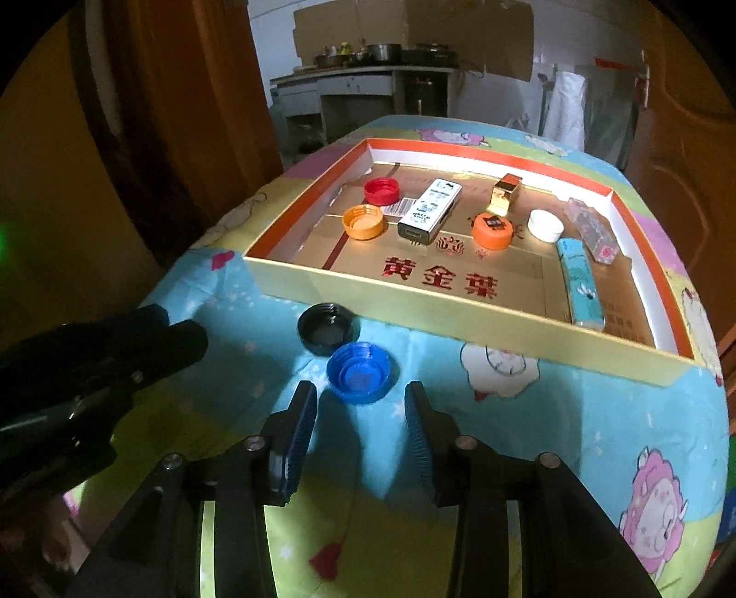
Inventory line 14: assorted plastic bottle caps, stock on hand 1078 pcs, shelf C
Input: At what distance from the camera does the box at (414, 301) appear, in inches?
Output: The range from the camera to the box at (414, 301) is 5.3 inches.
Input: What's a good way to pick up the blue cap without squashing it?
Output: Grip its sides gently.
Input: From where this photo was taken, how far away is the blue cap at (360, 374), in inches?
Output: The blue cap at (360, 374) appears at a camera distance of 5.6 inches.
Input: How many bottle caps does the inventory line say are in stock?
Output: 1078 pcs
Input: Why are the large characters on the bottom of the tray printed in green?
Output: They aren't green; the large characters on the tray are red.
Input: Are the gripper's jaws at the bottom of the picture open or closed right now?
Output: The gripper is open, with a clear gap between its jaws.
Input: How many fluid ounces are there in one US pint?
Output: There are 16 US fluid ounces in one US pint.
